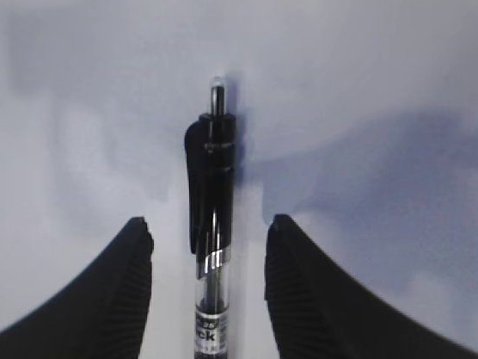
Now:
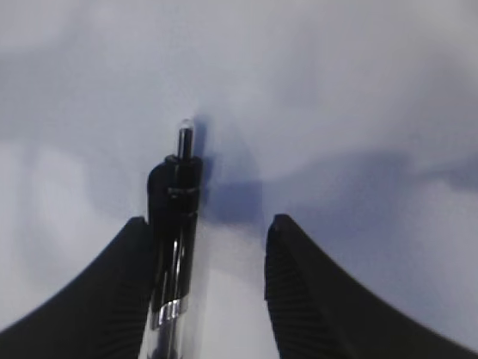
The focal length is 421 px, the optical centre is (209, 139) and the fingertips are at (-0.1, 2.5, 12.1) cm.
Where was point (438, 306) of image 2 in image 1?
out of view
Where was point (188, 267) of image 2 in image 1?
[228, 219]
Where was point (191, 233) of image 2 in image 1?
[229, 187]
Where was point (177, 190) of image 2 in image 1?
[213, 145]
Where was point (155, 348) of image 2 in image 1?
[202, 297]
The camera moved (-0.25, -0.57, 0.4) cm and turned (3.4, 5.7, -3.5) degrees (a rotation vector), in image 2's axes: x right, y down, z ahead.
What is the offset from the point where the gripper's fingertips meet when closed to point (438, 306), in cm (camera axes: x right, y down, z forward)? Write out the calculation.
Same point in image 1: out of view, so can't triangulate
Depth by eye ≈ 12.5 cm
Right of the camera = (x − centre x) × depth / focal length = (438 − 209) × 12.5 / 421 = 6.8 cm
Down from the camera = (y − centre y) × depth / focal length = (306 − 139) × 12.5 / 421 = 5.0 cm
From the fingertips = (right, down, depth) − fingertips = (6.8, 5.0, 12.5) − (-0.1, 2.5, 12.1) = (6.9, 2.5, 0.4) cm
Would the fingertips close on that exact spot? no
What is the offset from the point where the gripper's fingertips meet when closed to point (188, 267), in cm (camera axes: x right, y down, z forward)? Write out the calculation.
Same point in image 1: (228, 219)
Lens distortion: small
With the camera's turn undone = (228, 219) rotated by (-3.4, -5.7, 3.5) degrees = (180, 245)
Parallax in y = 245 − 267 = -22 px
Pixels from centre = 245 − 139 = 106 px
Depth = (focal length × move down − pixels from centre × move ahead) / parallax = (421 × (-0.57) − 106 × 0.4) / (-22) = (-239.97 − 42.4) / (-22) = -282.37 / (-22) = 12.8 cm
Right of the camera = (x − centre x) × depth / focal length = (188 − 209) × 12.8 / 421 = -0.6 cm
Down from the camera = (y − centre y) × depth / focal length = (267 − 139) × 12.8 / 421 = 3.9 cm
From the fingertips = (right, down, depth) − fingertips = (-0.6, 3.9, 12.8) − (-0.1, 2.5, 12.1) = (-0.5, 1.4, 0.7) cm
Would the fingertips close on that exact spot? maybe
